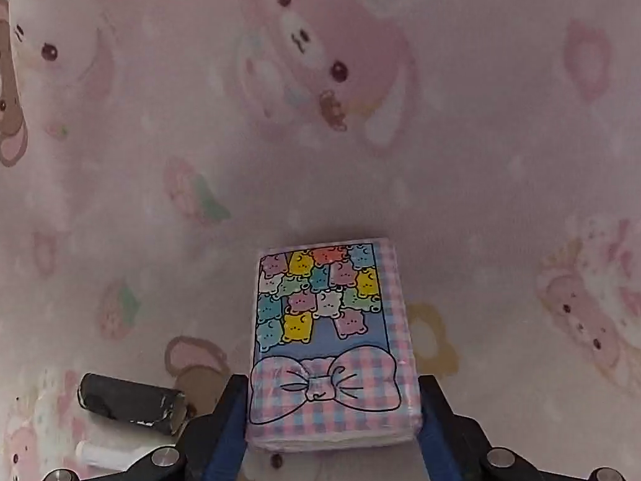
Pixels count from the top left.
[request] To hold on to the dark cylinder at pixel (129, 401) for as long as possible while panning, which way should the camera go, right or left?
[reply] left
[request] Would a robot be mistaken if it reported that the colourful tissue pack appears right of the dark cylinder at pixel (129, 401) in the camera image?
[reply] no
